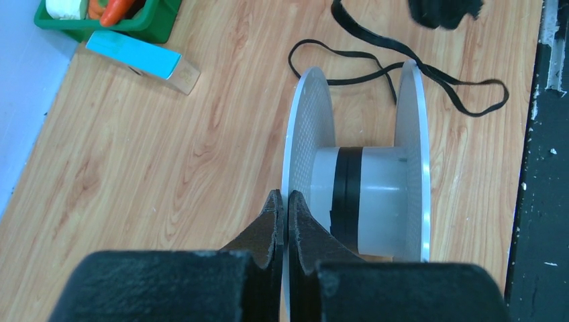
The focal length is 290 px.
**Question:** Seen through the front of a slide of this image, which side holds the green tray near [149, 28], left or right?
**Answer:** left

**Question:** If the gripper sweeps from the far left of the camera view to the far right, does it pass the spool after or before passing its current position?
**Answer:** after

